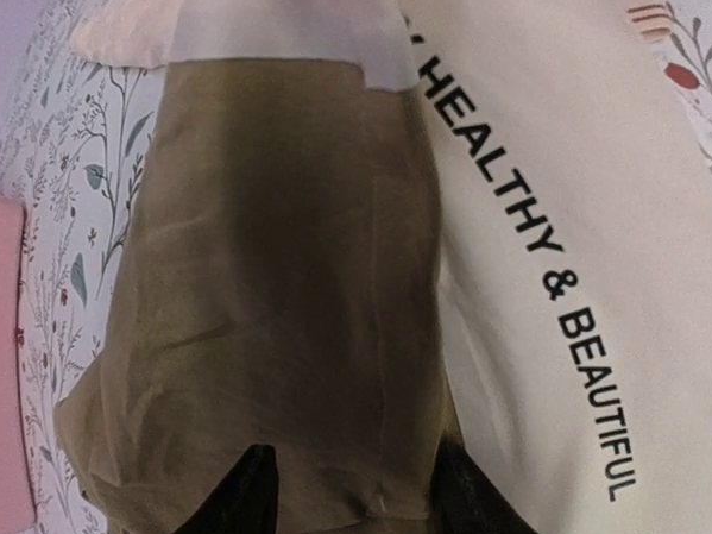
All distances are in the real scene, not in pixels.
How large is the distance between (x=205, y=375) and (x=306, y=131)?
66mm

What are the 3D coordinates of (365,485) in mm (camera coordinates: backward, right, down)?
(-97, 3, 58)

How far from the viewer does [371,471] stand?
0.309ft

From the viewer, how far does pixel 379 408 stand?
0.290 feet

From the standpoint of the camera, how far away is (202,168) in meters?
0.08

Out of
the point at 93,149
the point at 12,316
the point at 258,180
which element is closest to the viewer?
the point at 258,180

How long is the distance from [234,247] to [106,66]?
23.8 centimetres

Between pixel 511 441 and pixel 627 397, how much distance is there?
3.1 cm

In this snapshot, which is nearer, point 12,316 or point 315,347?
point 315,347

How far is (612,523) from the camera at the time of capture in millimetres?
76

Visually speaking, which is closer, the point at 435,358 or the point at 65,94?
the point at 435,358

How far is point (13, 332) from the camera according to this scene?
0.785ft

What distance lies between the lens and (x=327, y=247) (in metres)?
0.08

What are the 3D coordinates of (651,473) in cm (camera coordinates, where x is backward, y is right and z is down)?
(-7.3, 7.3, 5.1)

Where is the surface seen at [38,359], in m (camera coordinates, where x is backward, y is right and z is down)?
(-0.220, -0.223, 0.066)

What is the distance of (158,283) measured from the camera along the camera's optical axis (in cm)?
9.1

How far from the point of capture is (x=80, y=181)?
0.21m

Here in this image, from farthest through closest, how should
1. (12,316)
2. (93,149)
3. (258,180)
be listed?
(12,316)
(93,149)
(258,180)

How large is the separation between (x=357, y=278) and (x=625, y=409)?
0.07 metres

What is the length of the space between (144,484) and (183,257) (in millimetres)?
91

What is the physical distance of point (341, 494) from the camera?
0.328 feet

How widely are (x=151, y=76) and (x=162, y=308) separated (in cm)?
15.7
